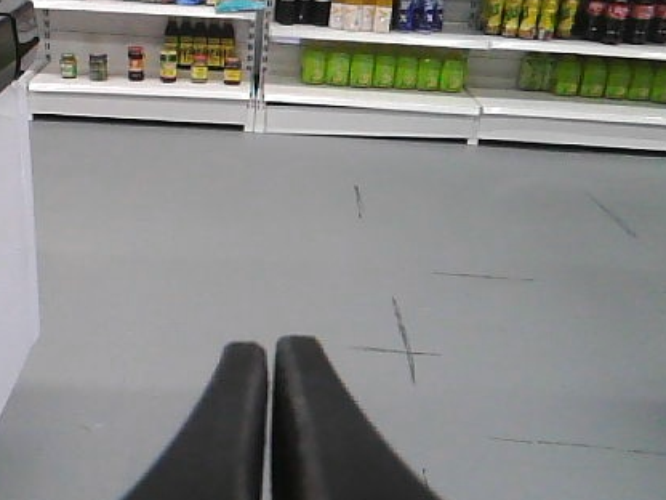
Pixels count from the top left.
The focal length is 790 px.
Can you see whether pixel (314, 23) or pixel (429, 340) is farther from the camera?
Pixel (314, 23) sits farther back.
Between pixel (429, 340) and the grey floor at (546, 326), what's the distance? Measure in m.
Somewhere around 0.32 m.
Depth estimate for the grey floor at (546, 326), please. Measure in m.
The camera is 2.01 m from the grey floor at (546, 326).
